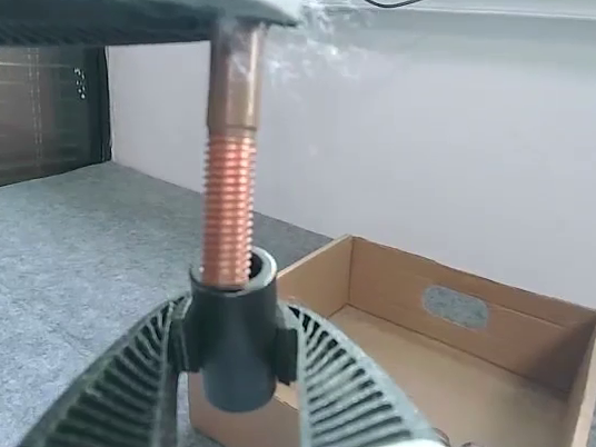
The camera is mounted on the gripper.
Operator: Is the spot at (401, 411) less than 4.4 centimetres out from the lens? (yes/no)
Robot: no
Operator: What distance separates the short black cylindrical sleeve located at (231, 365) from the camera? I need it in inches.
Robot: approximately 4.4 inches
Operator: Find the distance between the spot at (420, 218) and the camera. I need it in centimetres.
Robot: approximately 49.4 centimetres
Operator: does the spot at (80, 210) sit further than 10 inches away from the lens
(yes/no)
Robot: yes
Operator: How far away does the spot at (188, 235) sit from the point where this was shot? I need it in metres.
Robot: approximately 0.547 metres
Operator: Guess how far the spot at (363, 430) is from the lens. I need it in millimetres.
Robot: approximately 84 millimetres
